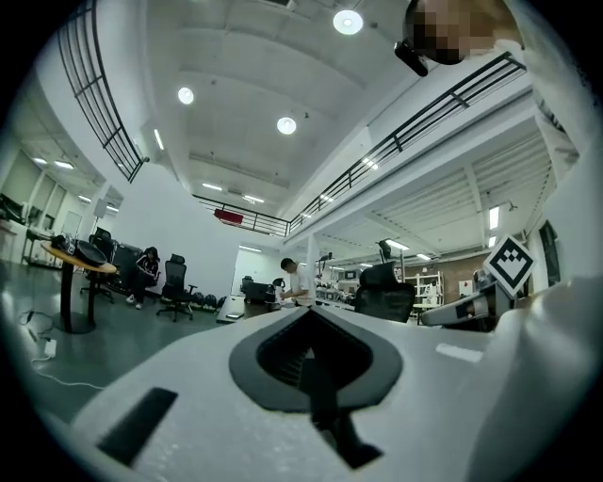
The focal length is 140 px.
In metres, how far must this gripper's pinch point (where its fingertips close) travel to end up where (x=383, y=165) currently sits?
2.371

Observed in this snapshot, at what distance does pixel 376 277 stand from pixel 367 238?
12.469ft

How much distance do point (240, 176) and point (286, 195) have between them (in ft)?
8.601

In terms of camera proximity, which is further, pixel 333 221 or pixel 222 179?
pixel 222 179

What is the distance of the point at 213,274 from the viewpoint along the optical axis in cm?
309.0

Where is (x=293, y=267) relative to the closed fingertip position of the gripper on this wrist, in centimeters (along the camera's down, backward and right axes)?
(36.8, -188.5, -17.5)

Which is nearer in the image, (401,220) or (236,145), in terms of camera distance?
(401,220)

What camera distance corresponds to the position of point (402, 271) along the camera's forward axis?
194.1cm

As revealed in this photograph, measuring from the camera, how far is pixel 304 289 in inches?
73.93

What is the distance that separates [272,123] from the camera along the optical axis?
4.070 metres

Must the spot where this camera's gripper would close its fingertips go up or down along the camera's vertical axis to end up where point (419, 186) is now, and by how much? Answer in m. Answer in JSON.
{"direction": "up", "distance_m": 0.761}

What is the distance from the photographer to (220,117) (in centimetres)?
366.1

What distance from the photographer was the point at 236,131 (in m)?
4.279

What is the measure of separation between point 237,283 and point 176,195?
386.6 cm

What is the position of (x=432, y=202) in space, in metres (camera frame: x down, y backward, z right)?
(-0.680, -2.135, 2.438)

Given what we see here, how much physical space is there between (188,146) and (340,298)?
8182 mm

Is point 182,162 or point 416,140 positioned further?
point 182,162

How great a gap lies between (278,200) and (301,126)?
4.661 m

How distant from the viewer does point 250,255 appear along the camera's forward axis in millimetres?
5777

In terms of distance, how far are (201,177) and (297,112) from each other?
6.293 meters

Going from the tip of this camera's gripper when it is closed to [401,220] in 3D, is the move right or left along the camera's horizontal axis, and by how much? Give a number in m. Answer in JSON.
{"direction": "right", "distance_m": 2.245}

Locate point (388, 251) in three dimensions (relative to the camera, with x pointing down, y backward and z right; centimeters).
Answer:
(18.1, -173.9, 111.5)

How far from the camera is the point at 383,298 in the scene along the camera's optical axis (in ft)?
2.457

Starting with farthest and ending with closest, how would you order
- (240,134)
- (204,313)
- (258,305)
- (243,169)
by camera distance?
(243,169)
(240,134)
(204,313)
(258,305)

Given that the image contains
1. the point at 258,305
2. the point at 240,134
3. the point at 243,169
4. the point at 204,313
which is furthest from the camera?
the point at 243,169

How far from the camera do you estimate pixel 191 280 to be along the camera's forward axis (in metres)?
2.727

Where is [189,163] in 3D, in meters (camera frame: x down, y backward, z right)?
(-3.829, -5.552, -5.866)
